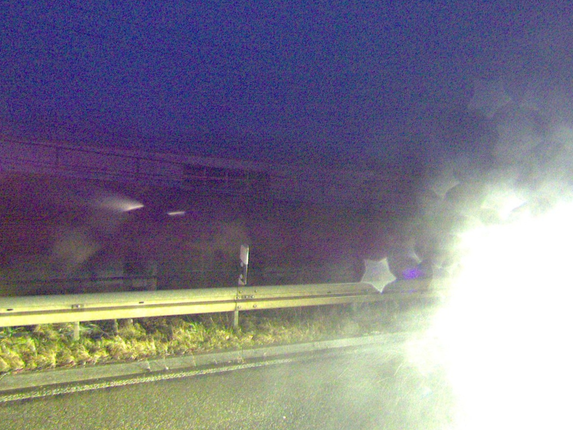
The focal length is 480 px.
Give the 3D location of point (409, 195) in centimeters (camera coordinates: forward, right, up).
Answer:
(3108, 798, 123)

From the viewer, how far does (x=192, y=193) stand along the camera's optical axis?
17.1 m

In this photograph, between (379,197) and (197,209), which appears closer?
(197,209)

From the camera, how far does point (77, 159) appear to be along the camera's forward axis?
22320 millimetres

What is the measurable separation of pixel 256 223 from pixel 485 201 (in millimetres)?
12131

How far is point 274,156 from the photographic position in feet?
87.6

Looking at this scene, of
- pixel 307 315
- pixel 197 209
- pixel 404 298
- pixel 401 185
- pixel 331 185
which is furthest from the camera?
pixel 401 185

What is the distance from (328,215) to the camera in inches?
779

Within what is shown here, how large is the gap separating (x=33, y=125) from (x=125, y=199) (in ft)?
27.8

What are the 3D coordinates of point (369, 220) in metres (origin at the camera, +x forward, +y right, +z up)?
(20.73, 3.60, -0.21)

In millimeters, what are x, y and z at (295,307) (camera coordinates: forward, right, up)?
(7056, 143, -1310)

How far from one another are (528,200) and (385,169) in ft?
43.2

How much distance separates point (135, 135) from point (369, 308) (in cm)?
1859

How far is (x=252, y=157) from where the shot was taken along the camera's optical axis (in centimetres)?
2631

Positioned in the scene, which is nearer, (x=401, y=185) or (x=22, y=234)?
(x=22, y=234)

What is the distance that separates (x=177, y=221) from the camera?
18.9m

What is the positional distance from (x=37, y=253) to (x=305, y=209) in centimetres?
1221

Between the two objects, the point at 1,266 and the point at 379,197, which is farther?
the point at 379,197

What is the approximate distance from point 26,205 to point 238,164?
466 inches

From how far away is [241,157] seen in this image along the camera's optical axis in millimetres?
26034

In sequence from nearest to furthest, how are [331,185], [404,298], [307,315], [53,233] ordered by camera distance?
1. [307,315]
2. [404,298]
3. [53,233]
4. [331,185]

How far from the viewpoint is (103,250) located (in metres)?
22.8

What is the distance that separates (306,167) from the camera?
27.6 metres
